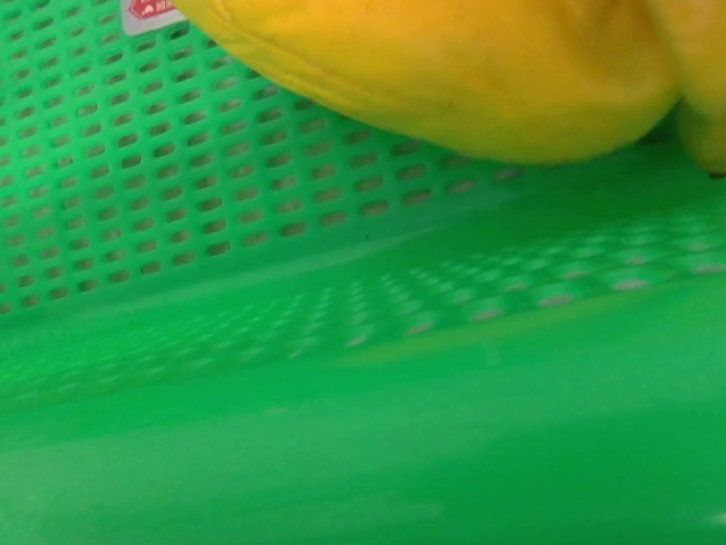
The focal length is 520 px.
In the real scene, the spot at (270, 113) and the spot at (144, 53) are separated by 1.9 in, point to point.
The actual distance between the spot at (121, 234) and the spot at (492, 192) is close to 4.4 in.
Seen from the camera, the spot at (492, 192) lies at a depth of 5.2 in.
Comparing the spot at (497, 190) and the spot at (224, 154), the more distant object is the spot at (224, 154).
The distance from the camera to the spot at (144, 53) is 6.4 in.
Along the camera's viewing axis, the spot at (427, 208) is 5.4 in out.
The real-world distance between the spot at (224, 154) and the spot at (427, 208) is approximately 2.5 in.
